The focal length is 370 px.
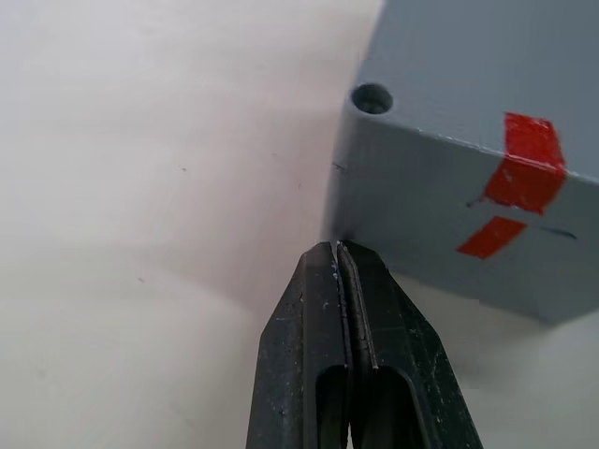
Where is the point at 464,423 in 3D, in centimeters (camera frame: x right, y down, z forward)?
(2.4, 2.9, 5.3)

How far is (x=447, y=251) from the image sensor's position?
0.084 metres

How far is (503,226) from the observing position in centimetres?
7.3

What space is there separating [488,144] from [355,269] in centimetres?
3.5

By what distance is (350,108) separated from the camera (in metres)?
0.063

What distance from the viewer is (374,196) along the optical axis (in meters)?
0.076

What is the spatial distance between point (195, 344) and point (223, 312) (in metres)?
0.011

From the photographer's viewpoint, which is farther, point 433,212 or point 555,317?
point 555,317

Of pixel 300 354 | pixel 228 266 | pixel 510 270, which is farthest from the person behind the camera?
pixel 228 266

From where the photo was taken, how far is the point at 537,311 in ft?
0.326

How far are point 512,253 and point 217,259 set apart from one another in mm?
77

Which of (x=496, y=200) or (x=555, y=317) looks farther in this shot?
(x=555, y=317)

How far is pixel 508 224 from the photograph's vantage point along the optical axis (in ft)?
0.236

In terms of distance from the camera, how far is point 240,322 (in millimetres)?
101

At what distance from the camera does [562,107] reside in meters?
0.067

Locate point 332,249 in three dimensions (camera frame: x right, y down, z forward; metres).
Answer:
(0.008, 0.007, 0.096)

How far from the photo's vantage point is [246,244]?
0.370 ft

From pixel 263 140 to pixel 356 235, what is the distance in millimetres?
60

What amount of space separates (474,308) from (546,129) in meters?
0.058

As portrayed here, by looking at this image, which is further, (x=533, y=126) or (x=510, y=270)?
(x=510, y=270)

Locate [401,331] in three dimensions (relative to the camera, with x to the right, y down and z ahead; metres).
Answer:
(0.017, 0.019, 0.063)

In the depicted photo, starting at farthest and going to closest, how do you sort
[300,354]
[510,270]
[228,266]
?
[228,266] > [510,270] > [300,354]

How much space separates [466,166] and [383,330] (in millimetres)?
32
